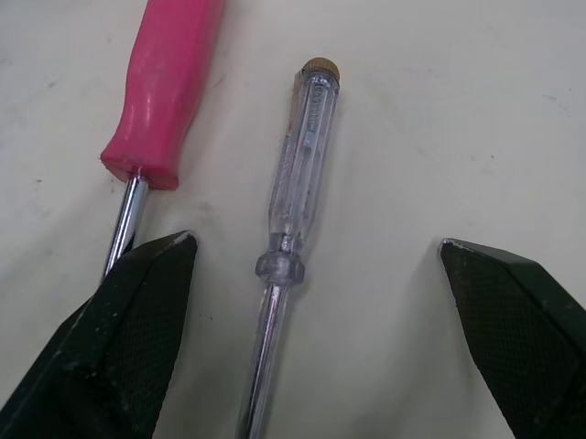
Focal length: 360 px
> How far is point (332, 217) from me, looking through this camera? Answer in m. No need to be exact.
0.10 m
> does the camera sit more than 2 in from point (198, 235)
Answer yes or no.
yes
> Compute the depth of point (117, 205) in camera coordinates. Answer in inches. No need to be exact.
4 in
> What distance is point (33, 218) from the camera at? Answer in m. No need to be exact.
0.10 m
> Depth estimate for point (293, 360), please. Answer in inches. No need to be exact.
4 in
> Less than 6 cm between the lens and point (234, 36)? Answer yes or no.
no
